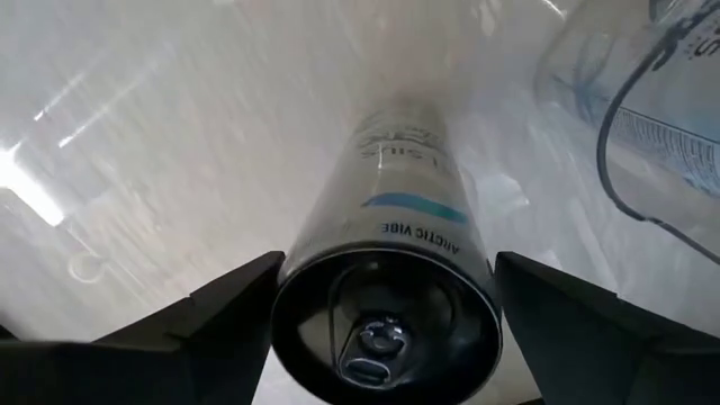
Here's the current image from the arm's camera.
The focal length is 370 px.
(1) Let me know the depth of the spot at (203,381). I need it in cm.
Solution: 6.2 cm
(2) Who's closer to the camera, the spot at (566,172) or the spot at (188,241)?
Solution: The spot at (566,172)
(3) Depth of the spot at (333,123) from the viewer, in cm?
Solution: 21.6 cm
